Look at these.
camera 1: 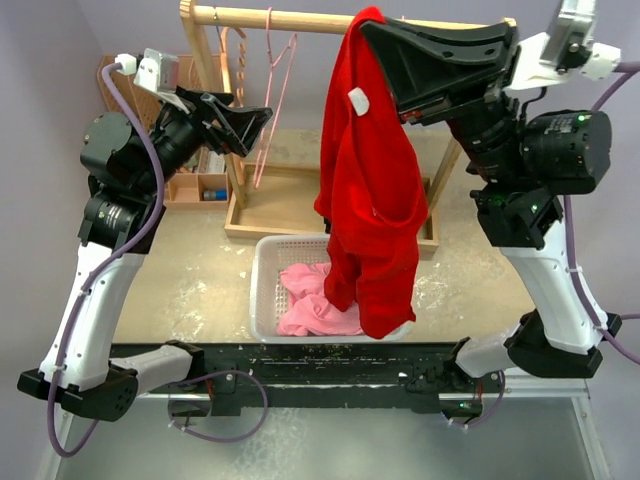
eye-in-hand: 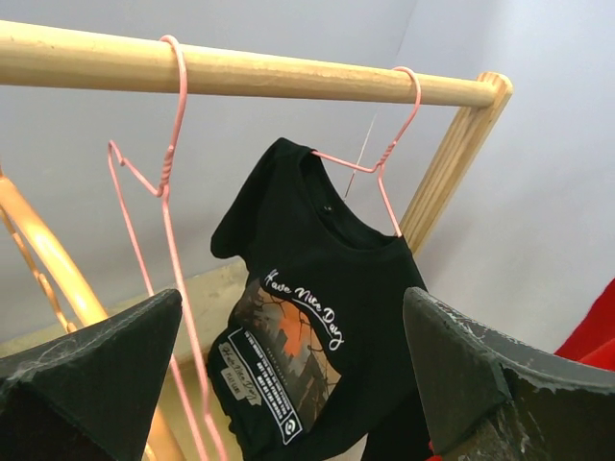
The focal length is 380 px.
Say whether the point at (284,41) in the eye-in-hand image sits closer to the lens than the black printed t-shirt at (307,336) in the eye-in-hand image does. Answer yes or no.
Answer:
no
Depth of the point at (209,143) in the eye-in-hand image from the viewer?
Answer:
670mm
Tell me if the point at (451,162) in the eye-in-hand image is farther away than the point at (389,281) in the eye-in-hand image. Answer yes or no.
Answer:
yes
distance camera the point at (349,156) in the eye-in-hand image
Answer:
982mm
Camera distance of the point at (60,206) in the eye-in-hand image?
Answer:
557mm
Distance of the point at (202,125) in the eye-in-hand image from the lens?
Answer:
640mm
